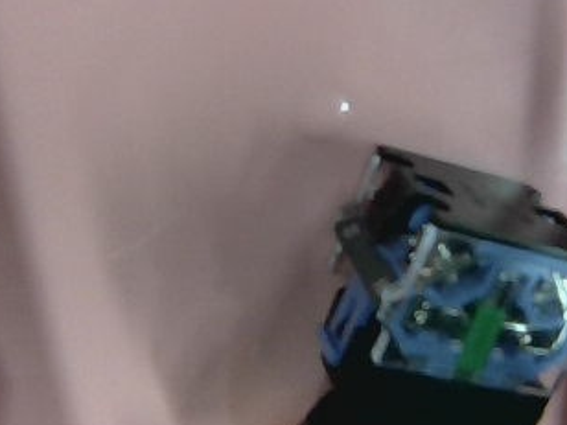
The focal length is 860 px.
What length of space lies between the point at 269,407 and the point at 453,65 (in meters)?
0.075

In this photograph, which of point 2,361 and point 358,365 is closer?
point 358,365

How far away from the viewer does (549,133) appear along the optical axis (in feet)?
0.486

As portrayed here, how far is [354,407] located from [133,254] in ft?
0.147

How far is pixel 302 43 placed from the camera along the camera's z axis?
5.24 inches

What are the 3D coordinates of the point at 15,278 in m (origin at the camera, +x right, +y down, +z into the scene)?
(-0.045, 0.011, 0.145)

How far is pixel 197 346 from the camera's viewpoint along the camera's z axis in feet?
0.518

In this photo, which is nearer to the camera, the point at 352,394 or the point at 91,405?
the point at 352,394

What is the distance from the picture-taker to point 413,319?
0.126m

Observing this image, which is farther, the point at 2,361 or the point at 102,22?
the point at 2,361

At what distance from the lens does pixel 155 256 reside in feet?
0.483

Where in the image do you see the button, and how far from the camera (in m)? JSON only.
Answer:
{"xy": [464, 348], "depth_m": 0.129}

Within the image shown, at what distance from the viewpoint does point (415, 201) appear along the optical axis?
130 mm

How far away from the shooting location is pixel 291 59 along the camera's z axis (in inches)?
5.28

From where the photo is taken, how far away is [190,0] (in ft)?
0.417

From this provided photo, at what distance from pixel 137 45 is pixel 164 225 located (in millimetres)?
32

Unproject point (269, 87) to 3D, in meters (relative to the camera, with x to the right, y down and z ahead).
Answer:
(-0.002, -0.020, 0.136)
